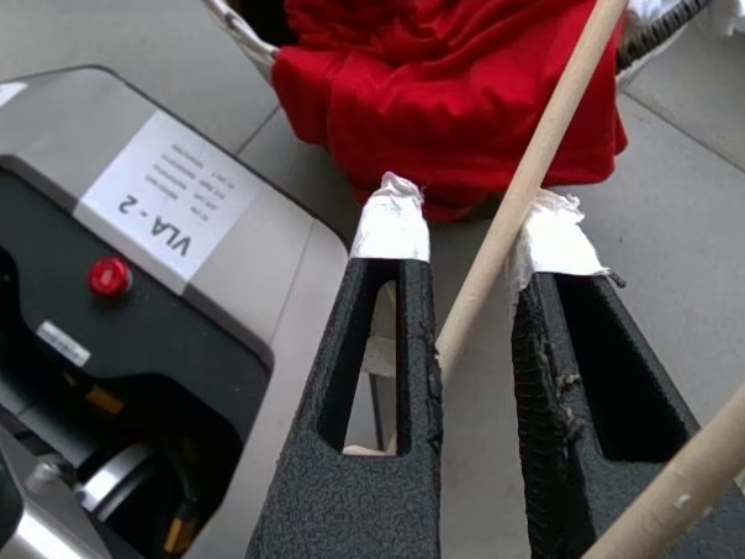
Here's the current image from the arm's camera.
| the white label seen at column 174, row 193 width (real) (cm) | 9.8 |
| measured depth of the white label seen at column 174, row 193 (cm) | 56.5 |
